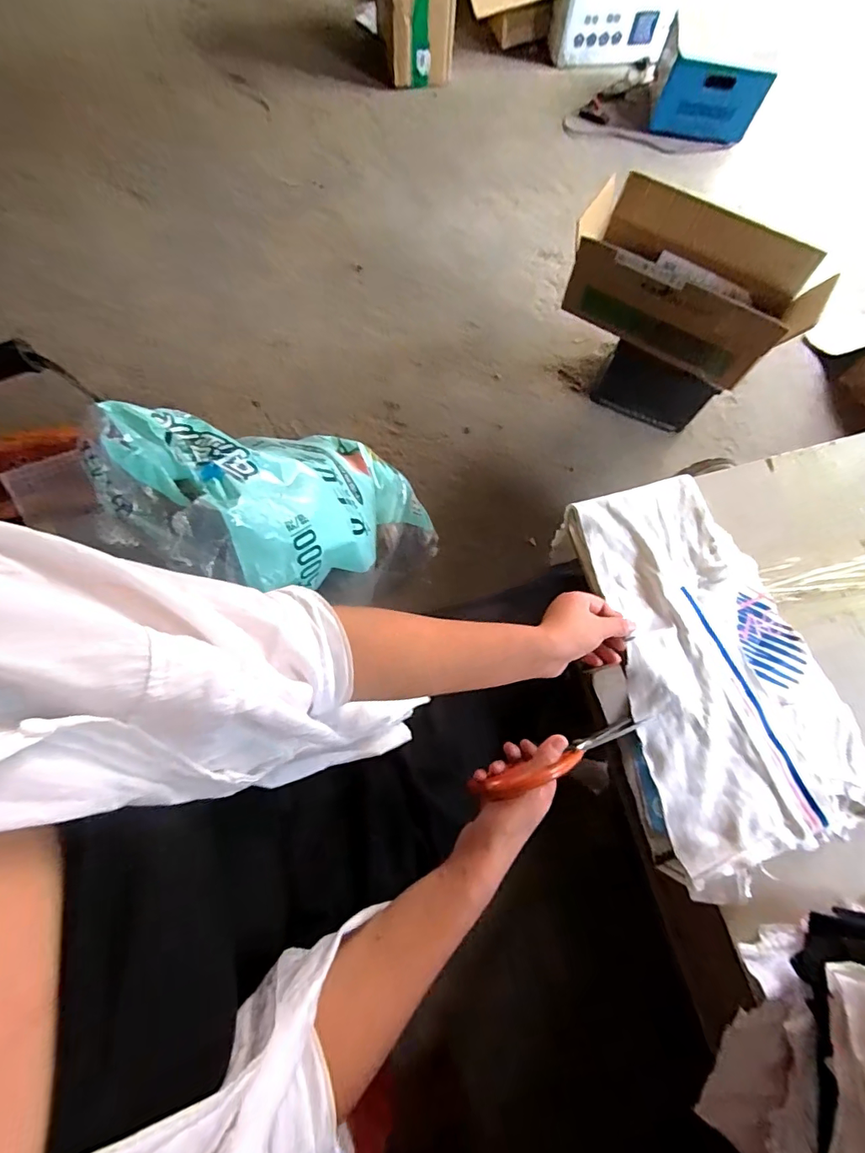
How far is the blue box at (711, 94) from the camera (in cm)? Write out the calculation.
Endpoints: (658, 93), (757, 111)
Physical size ≈ 25.6 cm
Size in pixels = √((757 − 658)² + (111 − 93)²) = 101 px
Focal length ≈ 480 px
Depth = focal length × physical size ÷ size in pixels = 480 × 25.6 ÷ 101 = 121.7 cm
